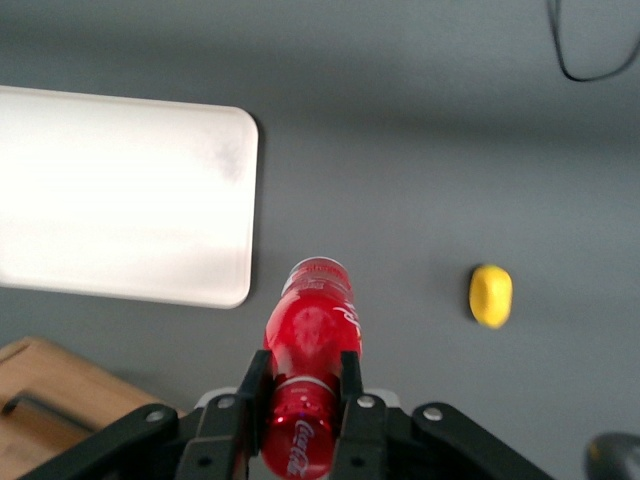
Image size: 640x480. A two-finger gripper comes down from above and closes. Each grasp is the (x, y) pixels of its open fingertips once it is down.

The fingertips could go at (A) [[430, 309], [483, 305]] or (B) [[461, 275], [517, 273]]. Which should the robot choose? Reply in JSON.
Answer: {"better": "B", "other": "finger_hits_object"}

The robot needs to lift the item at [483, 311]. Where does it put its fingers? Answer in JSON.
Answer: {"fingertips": [[462, 293], [514, 295]]}

